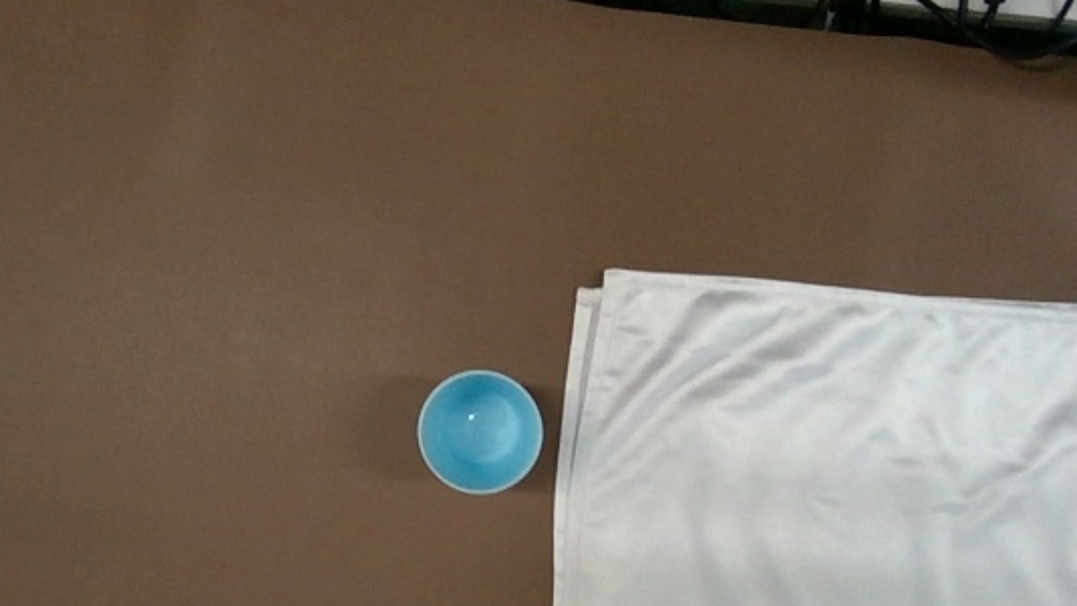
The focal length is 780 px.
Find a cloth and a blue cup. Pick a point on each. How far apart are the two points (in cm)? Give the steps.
Cloth: pixel (848, 502), depth ≈ 56.7 cm
Blue cup: pixel (482, 421), depth ≈ 55.8 cm
Difference in the image plane ≈ 27.3 cm
Depth difference = 56.7 − 55.8 = 0.9 cm
Straight-line distance = √(difference in the image plane² + depth difference²) = √(27.3² + 0.9²) = 27.3 cm
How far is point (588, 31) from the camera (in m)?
0.567
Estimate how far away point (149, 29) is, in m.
0.565
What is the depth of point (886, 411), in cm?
56.6
